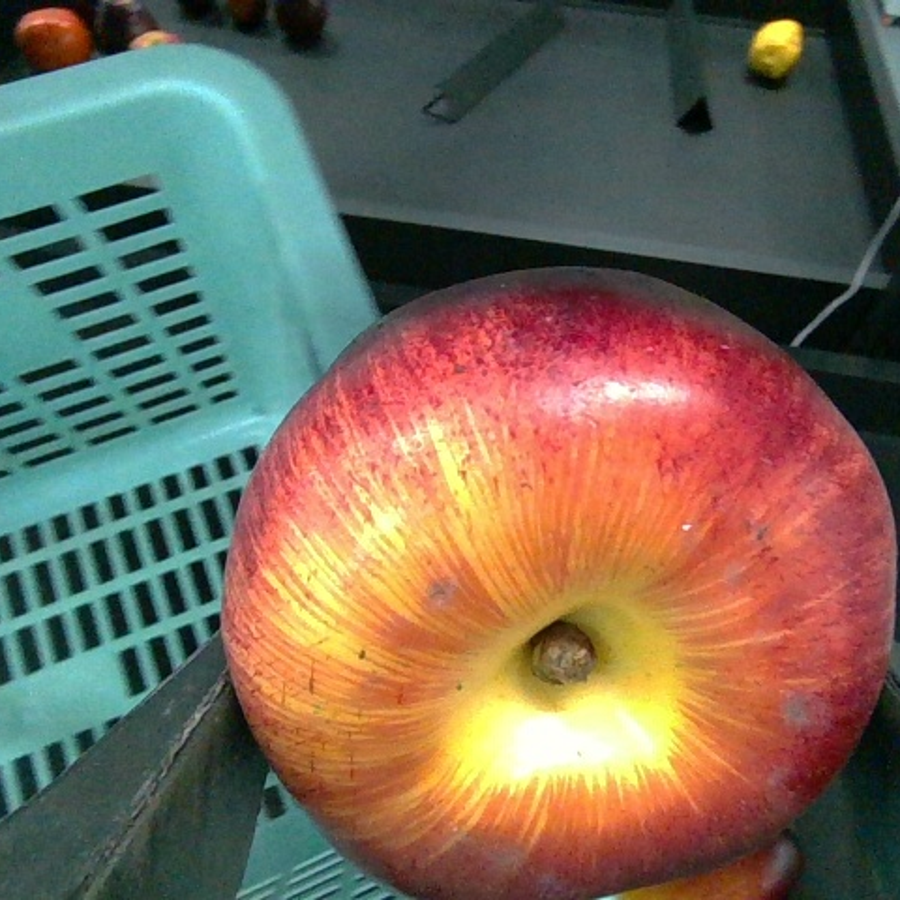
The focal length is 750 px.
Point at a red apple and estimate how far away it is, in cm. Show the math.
Location: (563, 584)
Edge pixels: (225, 585), (893, 585)
Apparent size = 893 - 225 = 668 px
Physical size ≈ 6.5 cm
Distance = focal length * physical size / apparent size = 750 * 6.5 / 668 = 7.3 cm
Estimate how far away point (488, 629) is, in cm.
6.8
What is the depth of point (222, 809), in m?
0.073
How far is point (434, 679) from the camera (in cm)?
6.9
